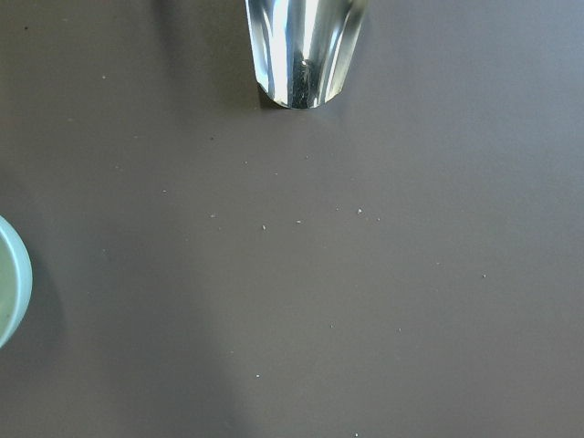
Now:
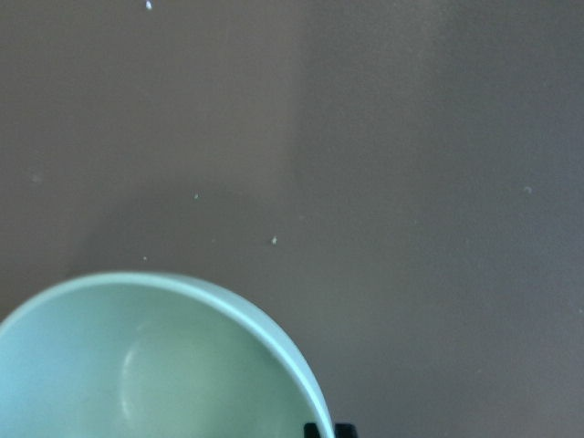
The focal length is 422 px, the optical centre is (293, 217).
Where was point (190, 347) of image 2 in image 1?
out of view
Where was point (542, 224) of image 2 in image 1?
[82, 132]
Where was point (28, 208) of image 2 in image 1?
out of view
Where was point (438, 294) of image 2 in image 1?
[49, 183]
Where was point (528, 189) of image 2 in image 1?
[69, 118]
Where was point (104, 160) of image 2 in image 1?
out of view
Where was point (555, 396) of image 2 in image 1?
[122, 210]
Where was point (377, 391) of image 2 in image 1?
[39, 244]
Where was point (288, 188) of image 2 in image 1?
out of view
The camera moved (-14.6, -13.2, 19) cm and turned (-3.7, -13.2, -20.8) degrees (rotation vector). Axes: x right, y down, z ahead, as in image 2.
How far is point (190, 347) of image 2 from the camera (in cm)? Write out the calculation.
Same point in image 1: out of view, so can't triangulate
Depth ≈ 18.3 cm
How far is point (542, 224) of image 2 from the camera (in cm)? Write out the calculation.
Same point in image 1: (82, 132)
Lens distortion: small
Without the rotation = (82, 132) rotated by (3.7, 13.2, 20.8) degrees = (233, 62)
Parallax in x = 233 - 542 = -309 px
Pixels from centre = 233 - 293 = -60 px
Depth = (focal length × move right - pixels from centre × move ahead) / parallax = (422 × (-14.6) - (-60) × 19) / (-309) = (-6161.2 - (-1140)) / (-309) = -5021.2 / (-309) = 16.2 cm
